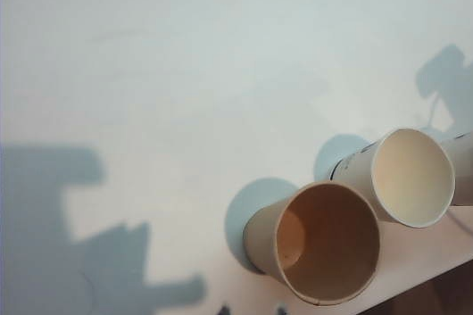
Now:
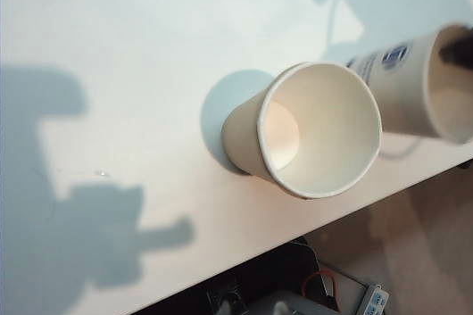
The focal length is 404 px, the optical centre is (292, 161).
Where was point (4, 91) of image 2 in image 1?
[57, 201]
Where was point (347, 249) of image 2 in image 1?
out of view
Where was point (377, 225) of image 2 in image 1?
[398, 314]
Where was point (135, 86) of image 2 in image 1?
[169, 193]
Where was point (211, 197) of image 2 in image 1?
[232, 295]
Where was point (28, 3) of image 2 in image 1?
[85, 126]
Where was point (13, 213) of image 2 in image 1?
[53, 312]
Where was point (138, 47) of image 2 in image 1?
[174, 160]
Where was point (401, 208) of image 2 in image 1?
[423, 295]
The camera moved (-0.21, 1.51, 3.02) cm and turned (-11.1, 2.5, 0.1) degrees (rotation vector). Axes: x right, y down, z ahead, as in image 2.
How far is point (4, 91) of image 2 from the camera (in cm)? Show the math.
Same point in image 1: (57, 201)
Lens distortion: small
With the camera's turn undone = (57, 201) rotated by (11.1, -2.5, -0.1) degrees = (33, 123)
Disparity in y = 123 - 91 = 32 px
Pixels from centre = 123 - 161 = -38 px
Depth = (focal length * move down - pixels from centre * move ahead) / disparity = (404 * 1.51 - (-38) * 3.02) / 32 = (610.04 - (-114.76)) / 32 = 724.8 / 32 = 22.6 cm
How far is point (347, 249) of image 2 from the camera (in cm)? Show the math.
Same point in image 1: out of view, so can't triangulate
Depth by eye ≈ 137.2 cm
